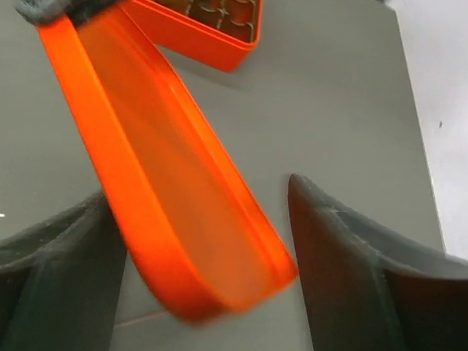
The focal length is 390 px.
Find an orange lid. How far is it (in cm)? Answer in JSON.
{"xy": [208, 253], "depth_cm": 12.4}
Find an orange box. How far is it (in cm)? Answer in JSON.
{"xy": [171, 29], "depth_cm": 45.6}
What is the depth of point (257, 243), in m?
0.18
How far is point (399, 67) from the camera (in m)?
0.72
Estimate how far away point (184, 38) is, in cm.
46.8
